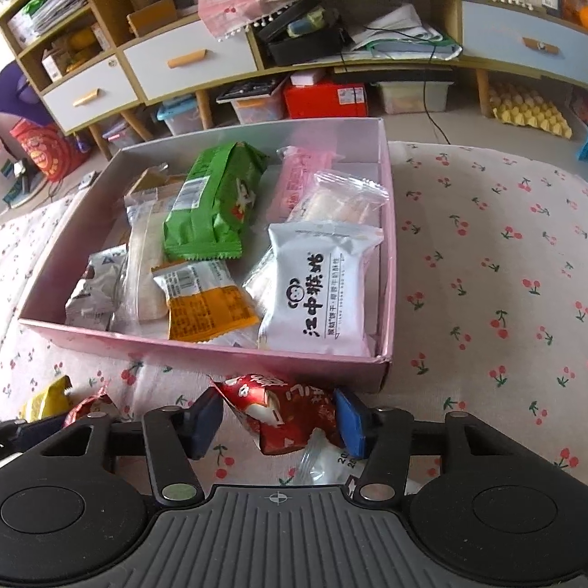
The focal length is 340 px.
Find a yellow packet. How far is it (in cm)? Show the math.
Location: (206, 305)
Opposite edges: (168, 307), (239, 289)
Span in the image = sqrt((239 - 168)^2 + (307 - 289)^2) = 73 px
Physical span: about 4.2 cm
Distance = focal length * physical span / span in the image = 340 * 4.2 / 73 = 19.6 cm
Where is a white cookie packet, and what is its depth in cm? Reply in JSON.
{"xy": [315, 313], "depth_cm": 16.8}
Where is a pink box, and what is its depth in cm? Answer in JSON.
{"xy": [358, 141], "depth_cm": 23.9}
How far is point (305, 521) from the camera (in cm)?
4.9
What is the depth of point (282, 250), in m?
0.174
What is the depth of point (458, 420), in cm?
8.0
